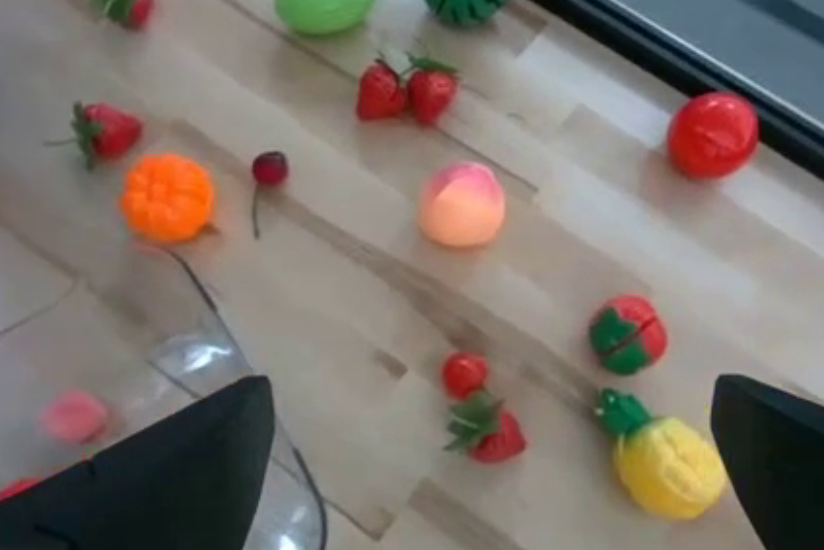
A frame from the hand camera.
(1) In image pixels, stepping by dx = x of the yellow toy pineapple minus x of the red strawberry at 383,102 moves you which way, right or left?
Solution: right
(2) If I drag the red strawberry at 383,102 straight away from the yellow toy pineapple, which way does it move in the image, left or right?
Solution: left
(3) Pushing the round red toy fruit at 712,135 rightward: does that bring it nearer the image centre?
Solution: no
